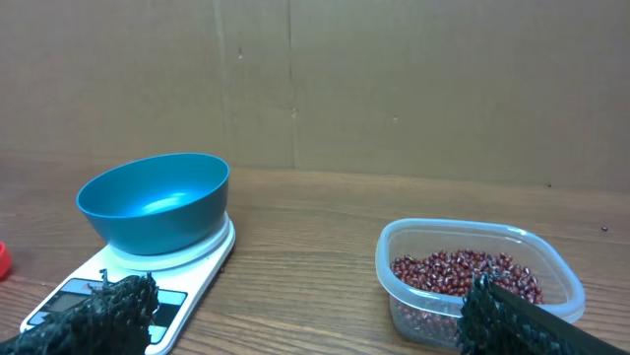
Straight-line range from the fingertips to the white scale @ (184, 269): 29.9 centimetres.
The horizontal offset in the image from the tool tip to the blue bowl @ (152, 203) is 22.4 centimetres to the left.
Depth-wise, along the approach, the blue bowl @ (152, 203) lies in front of the fingers by 31.1 centimetres.
